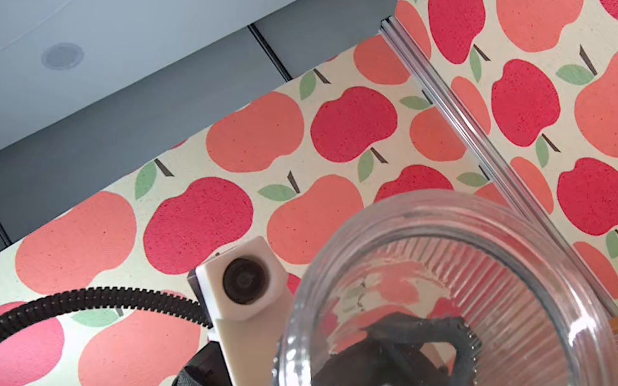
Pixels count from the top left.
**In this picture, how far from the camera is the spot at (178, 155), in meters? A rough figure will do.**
0.90 meters.

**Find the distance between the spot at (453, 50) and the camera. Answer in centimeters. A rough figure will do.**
82 centimeters.

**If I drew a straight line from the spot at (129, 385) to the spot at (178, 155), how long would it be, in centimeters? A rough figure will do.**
38 centimeters.

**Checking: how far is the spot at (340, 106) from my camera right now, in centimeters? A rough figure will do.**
92 centimeters.

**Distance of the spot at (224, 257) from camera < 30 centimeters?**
Yes.

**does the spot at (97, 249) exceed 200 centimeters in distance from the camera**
No.

